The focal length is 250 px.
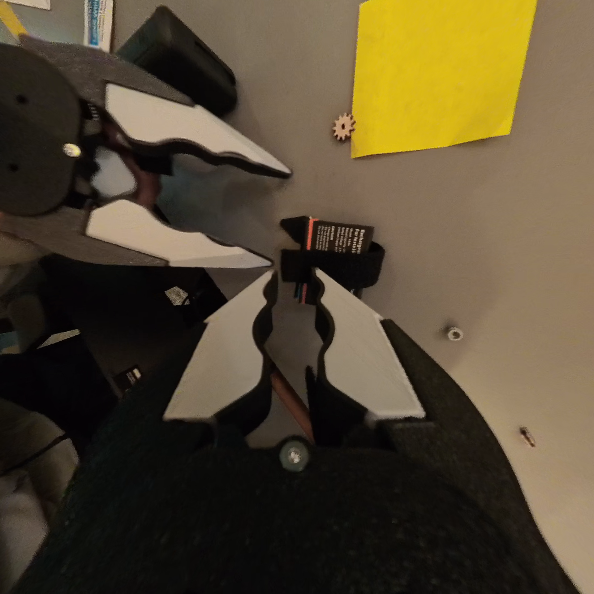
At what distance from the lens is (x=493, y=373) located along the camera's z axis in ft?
0.468

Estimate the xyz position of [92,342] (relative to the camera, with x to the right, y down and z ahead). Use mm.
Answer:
(-215, 48, 262)

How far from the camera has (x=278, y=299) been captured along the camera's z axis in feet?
0.677

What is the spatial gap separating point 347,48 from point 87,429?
0.554 meters

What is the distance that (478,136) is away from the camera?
0.124m

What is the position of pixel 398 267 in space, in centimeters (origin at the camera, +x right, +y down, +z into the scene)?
(6.4, -1.8, 15.6)

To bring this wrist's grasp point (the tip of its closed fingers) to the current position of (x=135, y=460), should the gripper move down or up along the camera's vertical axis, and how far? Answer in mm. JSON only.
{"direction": "down", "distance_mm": 51}

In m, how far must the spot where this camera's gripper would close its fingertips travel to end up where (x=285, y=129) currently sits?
0.104

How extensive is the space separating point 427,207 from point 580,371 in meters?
0.112

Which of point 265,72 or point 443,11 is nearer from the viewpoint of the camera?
point 443,11

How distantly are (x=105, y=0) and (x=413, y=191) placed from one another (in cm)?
33.3

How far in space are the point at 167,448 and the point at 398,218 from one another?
154 mm

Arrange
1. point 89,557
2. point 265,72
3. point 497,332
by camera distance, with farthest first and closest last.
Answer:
1. point 265,72
2. point 497,332
3. point 89,557

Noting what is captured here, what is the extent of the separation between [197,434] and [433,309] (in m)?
0.143

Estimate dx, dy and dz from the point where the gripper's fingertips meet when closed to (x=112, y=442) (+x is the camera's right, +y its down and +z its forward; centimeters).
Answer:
(-4.2, 4.9, -9.5)

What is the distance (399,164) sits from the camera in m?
0.145

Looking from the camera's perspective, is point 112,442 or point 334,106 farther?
point 334,106

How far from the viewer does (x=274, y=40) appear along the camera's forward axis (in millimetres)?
165

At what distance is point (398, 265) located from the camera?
156 mm

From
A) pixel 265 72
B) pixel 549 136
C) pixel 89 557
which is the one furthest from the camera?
pixel 265 72

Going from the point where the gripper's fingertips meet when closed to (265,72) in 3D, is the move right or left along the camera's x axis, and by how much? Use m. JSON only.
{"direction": "left", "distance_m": 0.021}

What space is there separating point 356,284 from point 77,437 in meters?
0.469

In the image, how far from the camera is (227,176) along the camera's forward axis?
20.6 cm

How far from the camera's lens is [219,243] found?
155 millimetres

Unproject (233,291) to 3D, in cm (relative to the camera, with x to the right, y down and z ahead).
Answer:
(-5.8, -0.5, 22.8)

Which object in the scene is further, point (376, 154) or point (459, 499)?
point (376, 154)

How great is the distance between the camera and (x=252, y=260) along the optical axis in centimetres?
16.6
